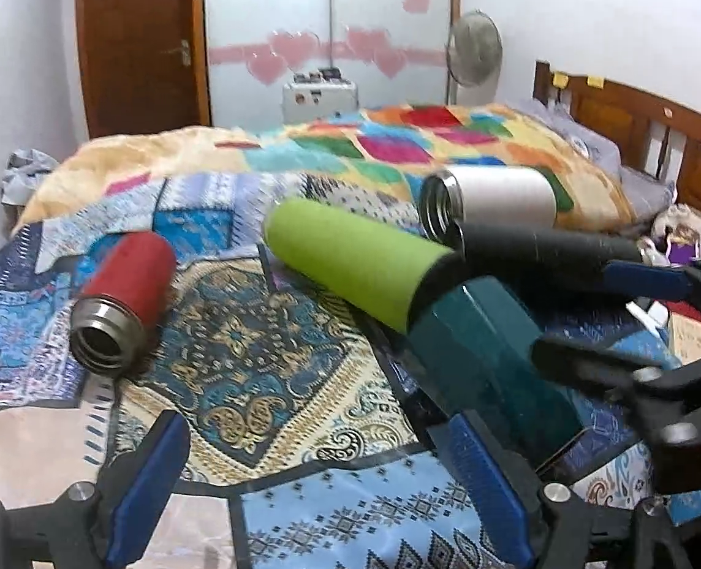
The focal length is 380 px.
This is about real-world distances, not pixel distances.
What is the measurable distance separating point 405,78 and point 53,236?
213.1 cm

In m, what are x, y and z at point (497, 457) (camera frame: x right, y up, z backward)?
(0.039, -0.043, -0.084)

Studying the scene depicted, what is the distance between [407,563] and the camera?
122 mm

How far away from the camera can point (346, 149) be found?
763mm

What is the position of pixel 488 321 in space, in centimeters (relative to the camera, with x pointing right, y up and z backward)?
(6.0, -1.5, -15.6)

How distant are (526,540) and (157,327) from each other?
10.78 inches

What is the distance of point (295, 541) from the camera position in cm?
13.1

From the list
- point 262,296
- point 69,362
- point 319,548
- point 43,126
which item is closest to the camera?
point 319,548

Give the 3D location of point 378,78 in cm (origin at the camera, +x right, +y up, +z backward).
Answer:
(19.0, 123.6, -202.0)

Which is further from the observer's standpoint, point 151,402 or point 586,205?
point 586,205

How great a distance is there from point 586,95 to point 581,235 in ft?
4.79

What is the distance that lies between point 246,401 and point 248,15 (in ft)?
7.08

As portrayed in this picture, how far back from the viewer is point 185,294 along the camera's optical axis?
0.29 meters

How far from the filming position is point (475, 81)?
1693 millimetres

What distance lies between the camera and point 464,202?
322 mm

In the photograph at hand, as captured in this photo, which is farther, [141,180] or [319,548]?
[141,180]

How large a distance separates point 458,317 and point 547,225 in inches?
10.39

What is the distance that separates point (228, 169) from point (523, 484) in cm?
60.5

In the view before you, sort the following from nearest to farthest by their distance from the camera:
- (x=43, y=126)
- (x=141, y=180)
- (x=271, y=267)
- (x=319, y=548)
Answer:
1. (x=319, y=548)
2. (x=271, y=267)
3. (x=141, y=180)
4. (x=43, y=126)

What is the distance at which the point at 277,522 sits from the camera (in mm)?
139

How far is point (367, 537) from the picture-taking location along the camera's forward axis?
0.432 feet

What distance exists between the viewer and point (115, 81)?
197.3 cm

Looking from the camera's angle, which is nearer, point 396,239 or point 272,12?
point 396,239
